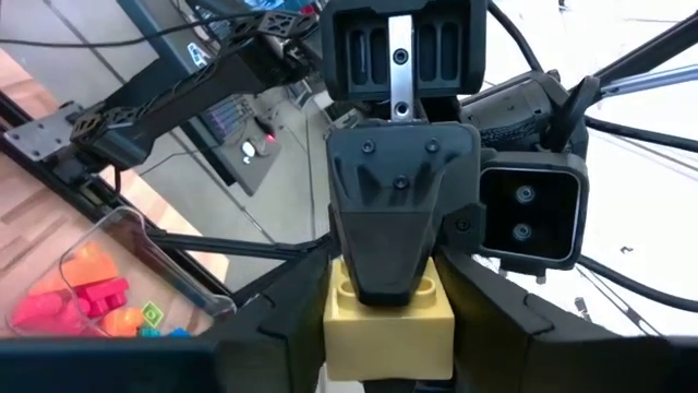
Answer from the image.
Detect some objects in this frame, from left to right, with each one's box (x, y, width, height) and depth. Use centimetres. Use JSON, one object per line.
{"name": "clear plastic container", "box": [5, 207, 231, 130], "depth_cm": 49.8}
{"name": "orange toy block", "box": [11, 293, 52, 36], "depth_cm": 40.2}
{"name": "orange toy block", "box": [29, 253, 90, 43], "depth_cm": 45.0}
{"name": "pink toy block", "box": [76, 278, 53, 24], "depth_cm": 45.7}
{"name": "orange toy block", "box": [101, 308, 43, 29], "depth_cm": 46.7}
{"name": "black computer keyboard", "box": [200, 96, 51, 47], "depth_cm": 104.5}

